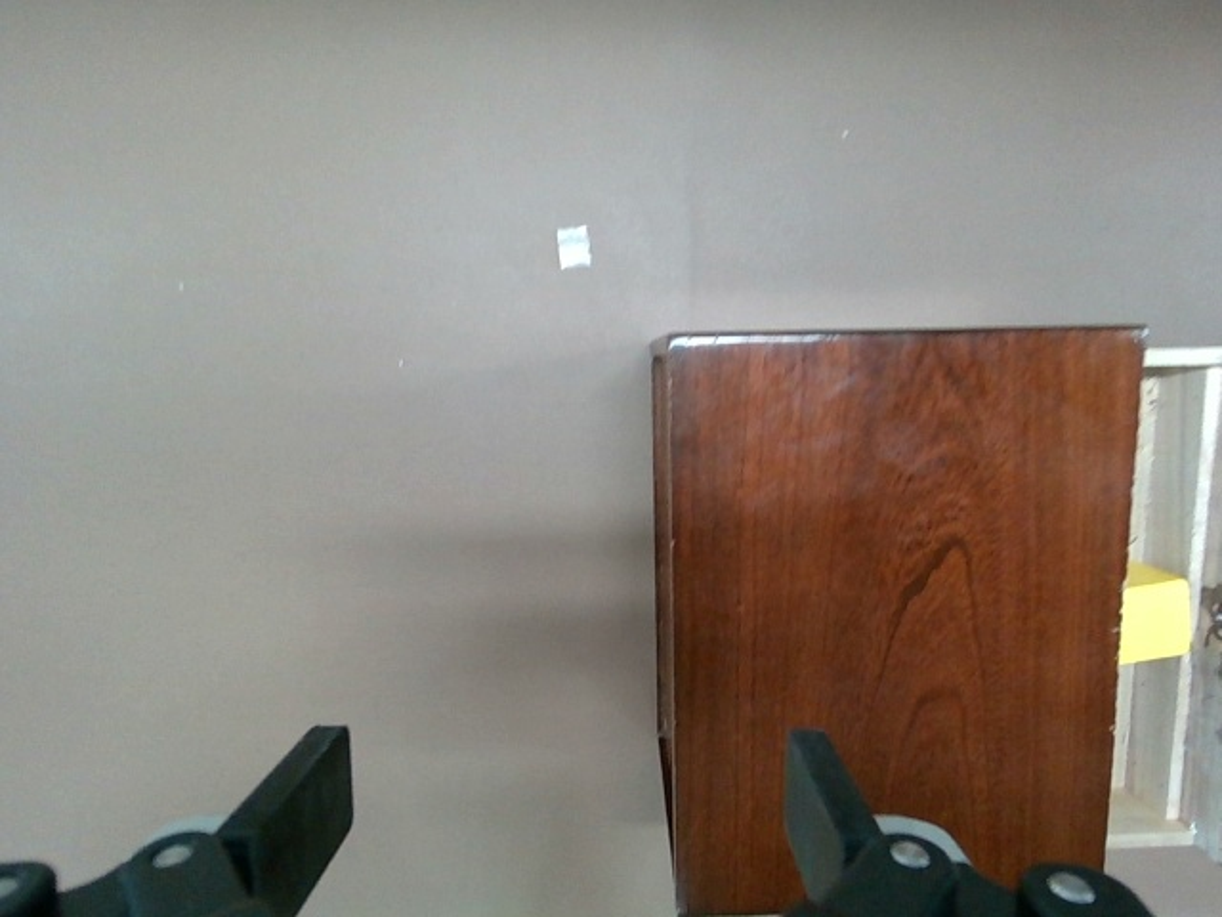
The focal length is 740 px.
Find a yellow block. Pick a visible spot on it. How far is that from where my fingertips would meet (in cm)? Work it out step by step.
Where the fingertips would meet: at (570, 746), depth ≈ 16.4 cm
Yellow block: at (1156, 612), depth ≈ 45.8 cm
Forward = object depth − fingertip depth = 45.8 − 16.4 = 29.4 cm
Right of the fingertips ≈ 34.7 cm
Down from the fingertips ≈ 2.9 cm
Total distance = √(forward² + right² + down²) = √(29.4² + 34.7² + 2.9²) = 45.6 cm
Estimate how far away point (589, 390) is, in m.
0.600
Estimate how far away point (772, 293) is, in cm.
59.0
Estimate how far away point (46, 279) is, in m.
0.583
